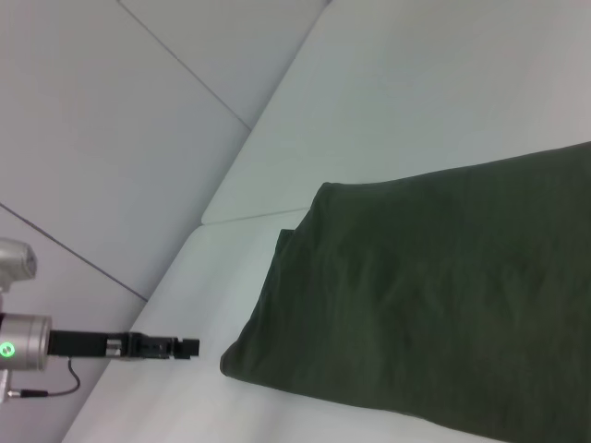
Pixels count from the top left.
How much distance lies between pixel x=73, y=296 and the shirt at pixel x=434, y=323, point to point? approximately 0.649m
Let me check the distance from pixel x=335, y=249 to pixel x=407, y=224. approximately 0.095m
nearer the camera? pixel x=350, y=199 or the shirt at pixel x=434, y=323 the shirt at pixel x=434, y=323
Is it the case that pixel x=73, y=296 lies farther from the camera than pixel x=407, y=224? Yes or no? yes
